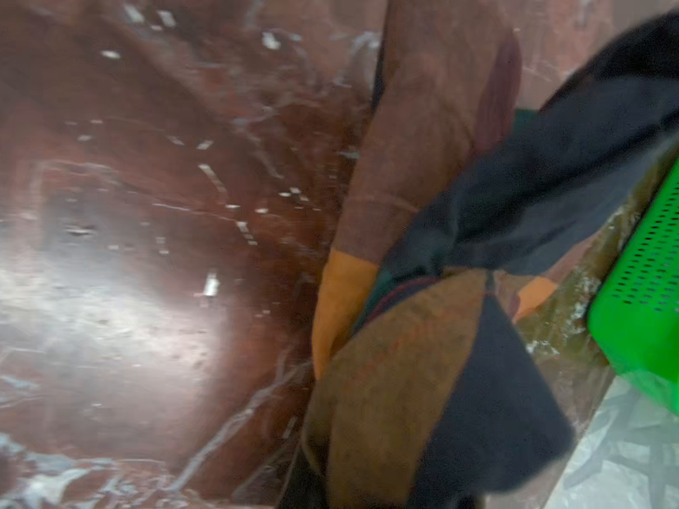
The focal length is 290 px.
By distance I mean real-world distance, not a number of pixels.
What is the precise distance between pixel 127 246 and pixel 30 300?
4.0 centimetres

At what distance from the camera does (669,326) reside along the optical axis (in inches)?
11.14

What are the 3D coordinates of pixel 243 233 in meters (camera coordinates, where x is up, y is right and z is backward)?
(0.010, -0.050, -0.146)

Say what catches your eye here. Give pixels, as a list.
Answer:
- shirt [419, 374]

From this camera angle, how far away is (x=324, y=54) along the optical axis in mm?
146

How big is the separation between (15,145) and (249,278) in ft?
0.329

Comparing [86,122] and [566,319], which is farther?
[566,319]

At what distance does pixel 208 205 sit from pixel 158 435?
117 millimetres

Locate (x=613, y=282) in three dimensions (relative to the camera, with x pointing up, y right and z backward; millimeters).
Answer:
(-30, 313, -338)

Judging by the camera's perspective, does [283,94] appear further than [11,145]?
Yes

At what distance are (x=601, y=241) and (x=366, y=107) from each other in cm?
33.4

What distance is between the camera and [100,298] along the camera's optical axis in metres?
0.124

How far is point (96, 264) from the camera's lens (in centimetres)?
12.0

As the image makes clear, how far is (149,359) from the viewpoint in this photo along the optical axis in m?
0.138

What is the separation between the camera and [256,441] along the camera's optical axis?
177 mm

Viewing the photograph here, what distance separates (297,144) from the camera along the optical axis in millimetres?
149

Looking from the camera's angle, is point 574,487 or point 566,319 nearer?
point 566,319

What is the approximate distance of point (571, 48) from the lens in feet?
0.764
